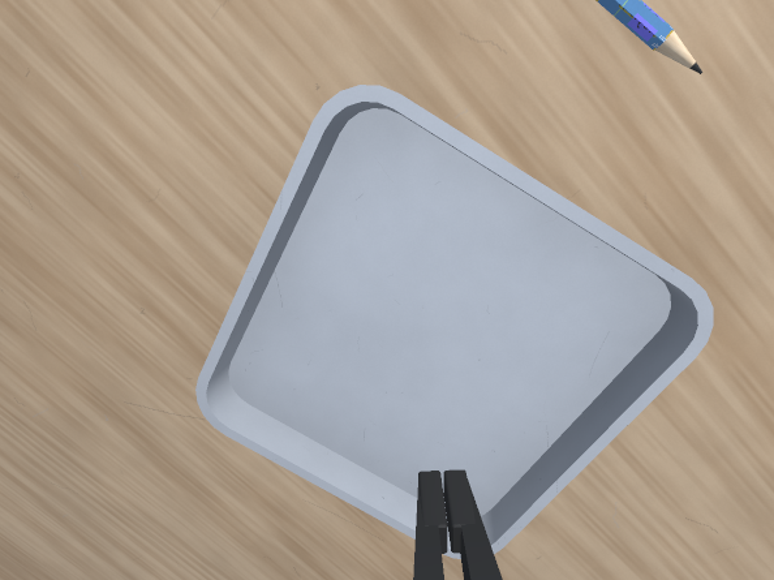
Which is the shorter reach from the fingertips, the tray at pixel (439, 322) or the spot at pixel (68, 162)?
A: the tray
B: the spot at pixel (68, 162)
A
Robot self-check: advance 0.07m in gripper direction; still short of the spot at pixel (133, 362)?
A: Yes
B: No
A
